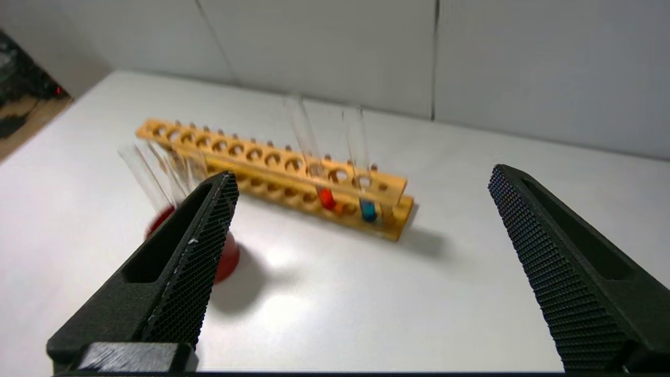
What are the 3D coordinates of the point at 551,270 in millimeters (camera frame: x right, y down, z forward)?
(56, 20, 89)

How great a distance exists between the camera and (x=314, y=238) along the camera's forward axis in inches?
17.44

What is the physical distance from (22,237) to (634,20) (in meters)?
0.848

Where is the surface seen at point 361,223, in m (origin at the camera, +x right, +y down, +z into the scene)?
(0.030, 0.038, 0.428)

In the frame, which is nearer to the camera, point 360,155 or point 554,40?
point 360,155

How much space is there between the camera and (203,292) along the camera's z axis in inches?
3.67

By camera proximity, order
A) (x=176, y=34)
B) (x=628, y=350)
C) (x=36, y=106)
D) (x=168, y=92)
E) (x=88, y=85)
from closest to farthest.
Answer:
1. (x=628, y=350)
2. (x=176, y=34)
3. (x=168, y=92)
4. (x=88, y=85)
5. (x=36, y=106)

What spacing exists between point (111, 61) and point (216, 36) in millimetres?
402

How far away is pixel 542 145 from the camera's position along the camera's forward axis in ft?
1.524

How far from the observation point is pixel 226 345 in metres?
0.382

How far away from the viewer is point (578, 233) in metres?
0.091

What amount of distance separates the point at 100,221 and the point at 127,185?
2.80 inches

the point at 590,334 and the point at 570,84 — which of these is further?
the point at 570,84

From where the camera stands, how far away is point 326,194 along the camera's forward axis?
0.429 metres

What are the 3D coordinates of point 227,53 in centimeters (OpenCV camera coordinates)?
(-20.2, -25.5, 62.1)

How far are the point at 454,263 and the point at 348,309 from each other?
132mm

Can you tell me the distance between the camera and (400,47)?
0.454 meters

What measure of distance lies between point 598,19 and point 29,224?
0.826 meters

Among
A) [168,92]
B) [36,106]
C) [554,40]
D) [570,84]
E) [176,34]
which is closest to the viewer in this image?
[554,40]

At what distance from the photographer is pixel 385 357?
345 millimetres

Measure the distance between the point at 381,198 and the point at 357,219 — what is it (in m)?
0.083

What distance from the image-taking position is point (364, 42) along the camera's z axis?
1.552 ft

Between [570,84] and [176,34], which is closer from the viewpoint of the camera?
[570,84]
